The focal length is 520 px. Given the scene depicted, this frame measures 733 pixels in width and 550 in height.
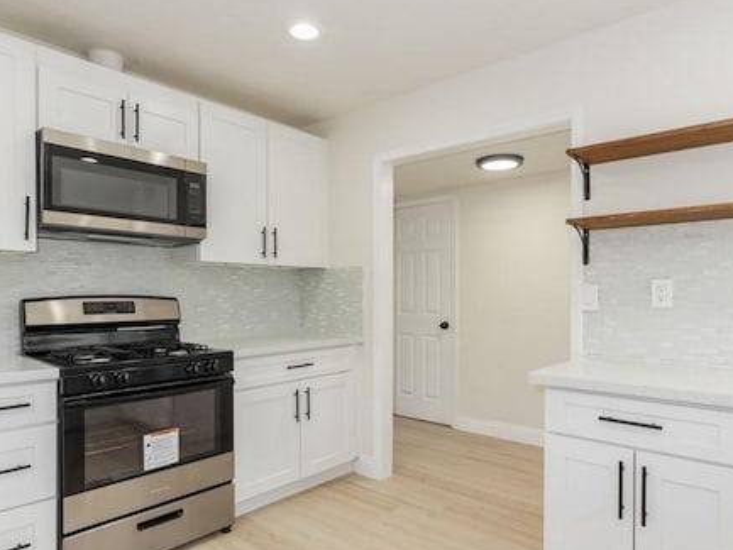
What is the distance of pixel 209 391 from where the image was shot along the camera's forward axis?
2450mm

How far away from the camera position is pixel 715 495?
1.51 meters

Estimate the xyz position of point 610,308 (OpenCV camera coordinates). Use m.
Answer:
(1.07, 0.15, 2.25)

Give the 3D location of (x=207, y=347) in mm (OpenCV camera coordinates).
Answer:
(-801, 370, 2625)

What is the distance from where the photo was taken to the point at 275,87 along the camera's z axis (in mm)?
3112

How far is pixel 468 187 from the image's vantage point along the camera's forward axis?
4681 millimetres

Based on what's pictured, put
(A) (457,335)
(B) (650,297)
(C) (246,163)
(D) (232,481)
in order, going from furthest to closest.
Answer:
1. (A) (457,335)
2. (C) (246,163)
3. (D) (232,481)
4. (B) (650,297)

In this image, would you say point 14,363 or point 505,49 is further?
point 505,49

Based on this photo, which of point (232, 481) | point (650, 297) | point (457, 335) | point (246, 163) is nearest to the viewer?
point (650, 297)

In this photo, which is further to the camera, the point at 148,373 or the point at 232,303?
the point at 232,303

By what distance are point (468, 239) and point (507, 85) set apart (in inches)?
82.9

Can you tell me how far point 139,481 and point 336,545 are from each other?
0.94 m

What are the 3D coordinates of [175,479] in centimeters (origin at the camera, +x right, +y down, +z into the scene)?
(-86, 92, 232)

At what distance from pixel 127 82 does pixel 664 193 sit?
2466mm

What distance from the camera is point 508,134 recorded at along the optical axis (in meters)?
2.67

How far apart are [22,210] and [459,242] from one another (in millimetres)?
3421

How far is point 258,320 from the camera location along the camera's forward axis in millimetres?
3467

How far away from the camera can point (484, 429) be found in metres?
4.44

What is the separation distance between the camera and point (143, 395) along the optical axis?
2.20 metres

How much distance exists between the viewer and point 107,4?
2.24m

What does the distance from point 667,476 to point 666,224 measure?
1.00 metres

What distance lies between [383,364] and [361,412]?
35 cm
